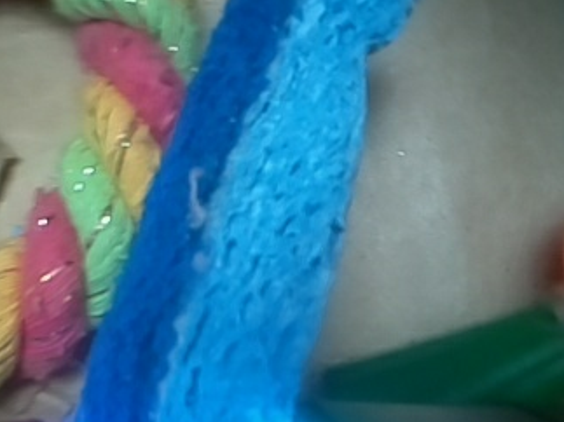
Question: hey which is further back, the point at (42, 262) or the point at (552, 6)
Answer: the point at (552, 6)

Question: How much distance separates the camera from the point at (444, 53)? A rough figure will do.
Answer: 10 centimetres

Question: what depth is the point at (81, 61) at
A rough figure will do.
Answer: 9 centimetres

